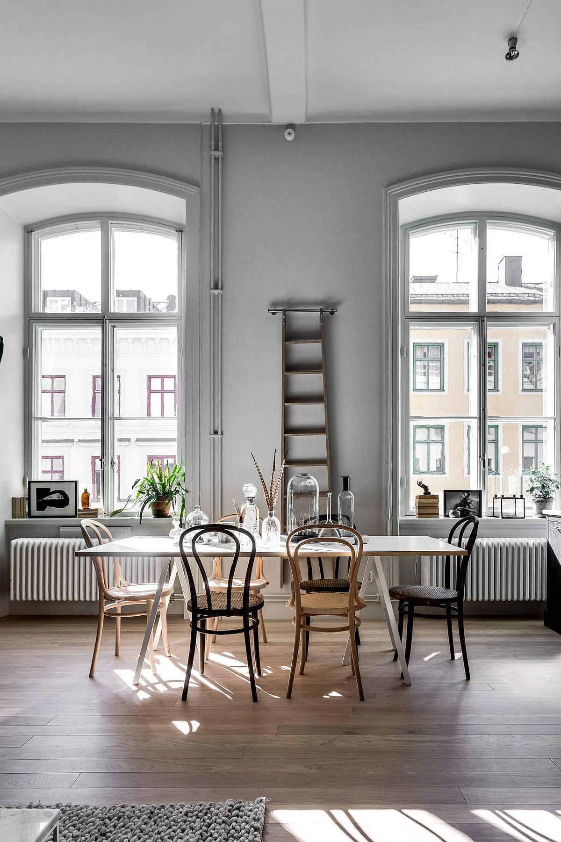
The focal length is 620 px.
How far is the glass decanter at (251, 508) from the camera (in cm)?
388.3
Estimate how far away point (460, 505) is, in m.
5.168
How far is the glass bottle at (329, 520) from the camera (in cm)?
410.9
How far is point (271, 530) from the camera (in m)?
3.838
